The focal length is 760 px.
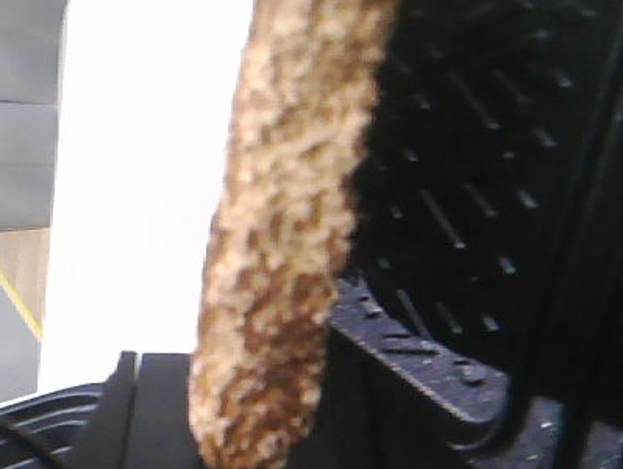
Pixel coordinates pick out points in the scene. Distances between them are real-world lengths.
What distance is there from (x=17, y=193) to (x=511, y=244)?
4.050 ft

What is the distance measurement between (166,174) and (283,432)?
0.32m

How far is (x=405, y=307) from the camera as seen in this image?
0.18 meters

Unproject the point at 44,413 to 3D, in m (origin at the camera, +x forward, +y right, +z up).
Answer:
(0.218, -0.078, -0.052)

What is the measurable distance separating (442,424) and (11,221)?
1200mm

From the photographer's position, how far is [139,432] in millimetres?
90

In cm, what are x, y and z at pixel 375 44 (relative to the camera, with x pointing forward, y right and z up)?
(7.6, 0.6, 1.9)

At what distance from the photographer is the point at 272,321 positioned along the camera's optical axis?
0.271ft

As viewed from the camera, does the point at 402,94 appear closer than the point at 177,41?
Yes

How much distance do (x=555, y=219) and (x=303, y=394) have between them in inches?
3.13

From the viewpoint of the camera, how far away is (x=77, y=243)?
1.618 ft

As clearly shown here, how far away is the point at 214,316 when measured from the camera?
0.272ft

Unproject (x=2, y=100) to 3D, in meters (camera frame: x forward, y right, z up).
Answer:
(1.313, -0.544, 0.235)

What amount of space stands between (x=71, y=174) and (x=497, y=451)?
40.0 centimetres

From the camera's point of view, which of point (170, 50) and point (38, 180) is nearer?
point (170, 50)

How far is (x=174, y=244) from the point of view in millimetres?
386

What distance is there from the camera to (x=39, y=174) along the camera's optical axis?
1310mm

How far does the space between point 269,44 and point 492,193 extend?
0.311 feet

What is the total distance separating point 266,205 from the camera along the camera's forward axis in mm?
79

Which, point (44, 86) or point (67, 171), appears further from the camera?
point (44, 86)

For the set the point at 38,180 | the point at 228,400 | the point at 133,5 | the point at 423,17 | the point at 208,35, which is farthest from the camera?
the point at 38,180

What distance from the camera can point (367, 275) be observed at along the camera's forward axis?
193mm

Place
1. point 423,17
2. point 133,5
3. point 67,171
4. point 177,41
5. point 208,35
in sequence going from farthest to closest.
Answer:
point 67,171
point 133,5
point 177,41
point 208,35
point 423,17
